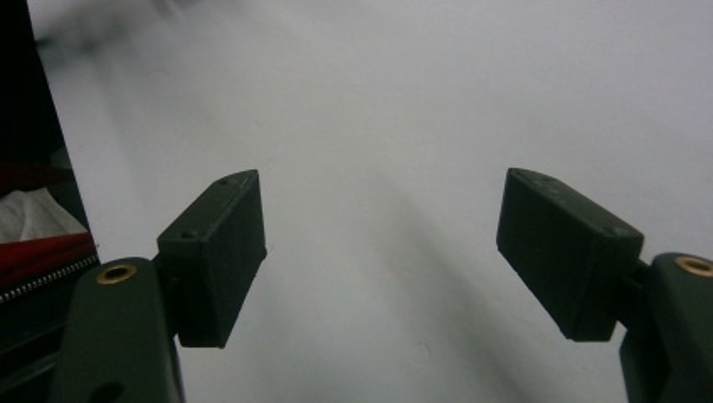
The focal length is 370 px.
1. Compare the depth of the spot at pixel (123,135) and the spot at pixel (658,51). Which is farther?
The spot at pixel (123,135)
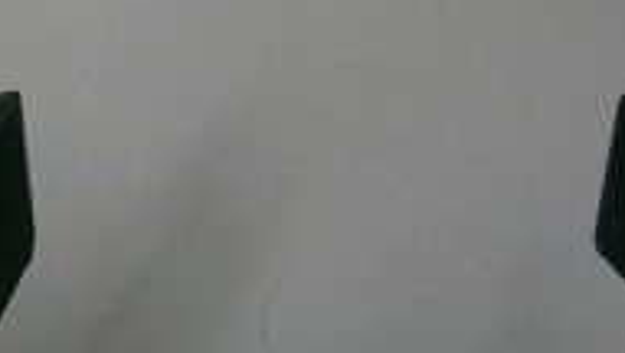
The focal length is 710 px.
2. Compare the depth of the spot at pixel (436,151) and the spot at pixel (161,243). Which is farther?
The spot at pixel (436,151)
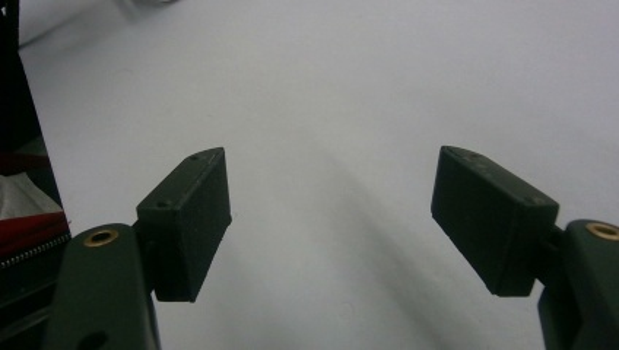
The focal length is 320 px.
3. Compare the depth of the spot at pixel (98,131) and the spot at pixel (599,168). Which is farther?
The spot at pixel (98,131)
